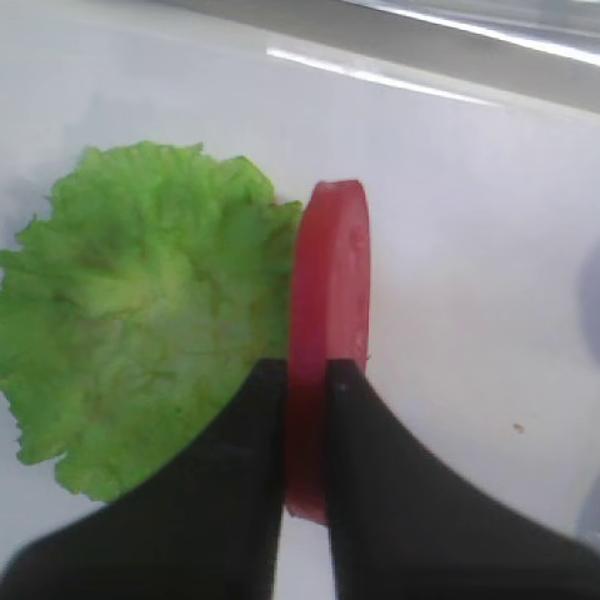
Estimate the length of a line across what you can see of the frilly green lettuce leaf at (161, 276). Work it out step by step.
Real span: about 12.7 cm
Edge pixels: (21, 429), (259, 172)
Span in the image = sqrt((259 - 21)^2 + (429 - 172)^2) = 350 px
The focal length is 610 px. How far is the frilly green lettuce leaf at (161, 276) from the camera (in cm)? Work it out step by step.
Depth = focal length * real span / span in the image = 610 * 12.7 / 350 = 22.1 cm
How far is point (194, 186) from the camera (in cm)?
21.0
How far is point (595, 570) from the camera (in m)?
0.05
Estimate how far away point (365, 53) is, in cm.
19.6
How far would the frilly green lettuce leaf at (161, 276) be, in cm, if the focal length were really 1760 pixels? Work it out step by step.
Depth = focal length * real span / span in the image = 1760 * 12.7 / 350 = 63.9 cm
